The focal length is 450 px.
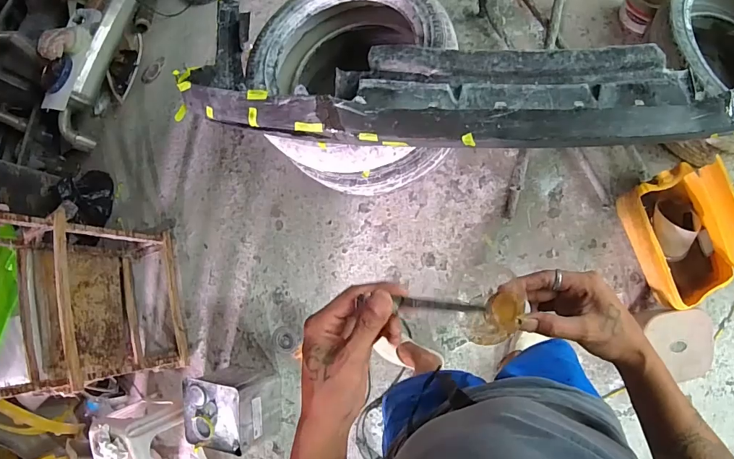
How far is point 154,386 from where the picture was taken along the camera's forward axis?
5.811 ft

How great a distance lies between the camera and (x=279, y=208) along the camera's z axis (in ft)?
5.419

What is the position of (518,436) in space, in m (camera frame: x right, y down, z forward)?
(0.123, 0.173, 0.326)

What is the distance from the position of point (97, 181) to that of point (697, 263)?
2.558m

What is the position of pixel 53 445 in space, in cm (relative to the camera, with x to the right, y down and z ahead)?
(-163.5, 101.9, 162.1)

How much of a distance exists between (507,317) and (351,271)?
1.181m

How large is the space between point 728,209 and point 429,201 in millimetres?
955

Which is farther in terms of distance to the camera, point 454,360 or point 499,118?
point 454,360

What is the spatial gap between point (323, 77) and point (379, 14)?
1.464 feet

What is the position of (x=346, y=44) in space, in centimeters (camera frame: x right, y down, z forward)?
(-9.5, -71.0, 160.5)

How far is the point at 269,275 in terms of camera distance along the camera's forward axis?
5.300 feet

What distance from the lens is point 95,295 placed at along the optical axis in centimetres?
158.7

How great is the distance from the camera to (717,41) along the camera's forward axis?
1.221 m

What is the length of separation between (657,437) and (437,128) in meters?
0.623

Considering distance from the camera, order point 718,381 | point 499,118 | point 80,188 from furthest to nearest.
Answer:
point 80,188
point 718,381
point 499,118

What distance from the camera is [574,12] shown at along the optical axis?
1471 mm

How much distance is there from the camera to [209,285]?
66.78 inches

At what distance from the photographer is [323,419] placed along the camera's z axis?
35.1 cm

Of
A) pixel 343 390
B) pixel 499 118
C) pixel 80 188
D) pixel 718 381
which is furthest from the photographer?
pixel 80 188

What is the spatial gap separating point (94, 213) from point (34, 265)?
52.2 centimetres

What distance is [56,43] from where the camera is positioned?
61.00 inches
